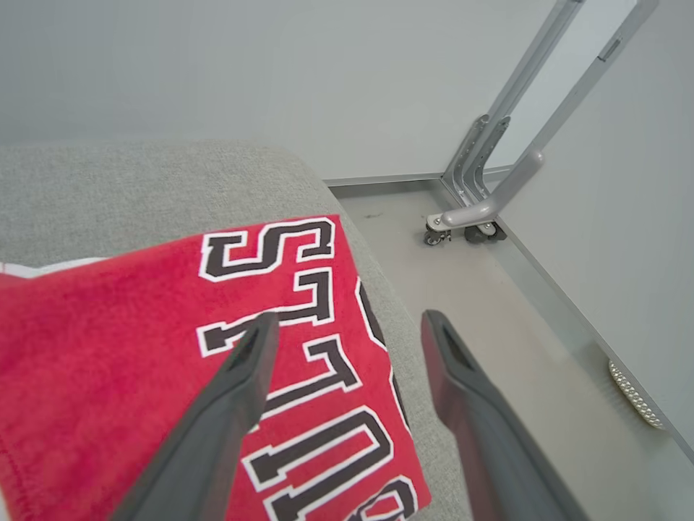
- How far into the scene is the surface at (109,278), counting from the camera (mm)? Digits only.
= 133
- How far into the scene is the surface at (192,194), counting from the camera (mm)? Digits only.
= 251
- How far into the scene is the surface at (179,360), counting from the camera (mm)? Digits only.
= 135
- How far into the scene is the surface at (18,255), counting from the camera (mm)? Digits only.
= 190
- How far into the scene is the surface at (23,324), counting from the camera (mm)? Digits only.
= 116
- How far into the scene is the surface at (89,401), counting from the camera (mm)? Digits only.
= 118
